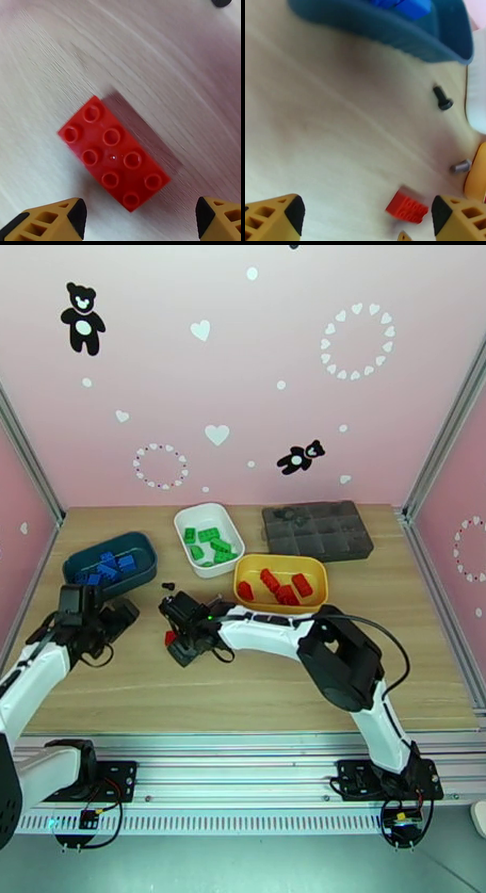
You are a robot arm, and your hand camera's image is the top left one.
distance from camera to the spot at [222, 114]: 4 in
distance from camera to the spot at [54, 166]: 4 in
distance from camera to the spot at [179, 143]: 4 in
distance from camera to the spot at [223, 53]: 4 in
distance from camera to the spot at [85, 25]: 4 in
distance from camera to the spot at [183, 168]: 4 in
